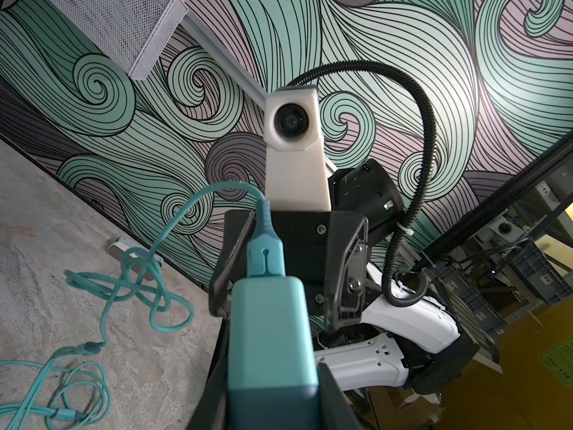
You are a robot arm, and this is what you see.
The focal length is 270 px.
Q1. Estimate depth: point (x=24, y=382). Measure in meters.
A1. 0.303 meters

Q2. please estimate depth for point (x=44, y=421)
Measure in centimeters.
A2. 29.4 centimeters

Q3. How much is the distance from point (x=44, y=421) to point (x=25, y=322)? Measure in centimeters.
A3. 12.6 centimeters

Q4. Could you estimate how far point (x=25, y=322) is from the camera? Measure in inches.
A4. 13.5 inches

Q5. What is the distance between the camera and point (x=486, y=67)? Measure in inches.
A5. 22.2 inches

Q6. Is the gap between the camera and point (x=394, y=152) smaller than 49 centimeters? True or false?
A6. False

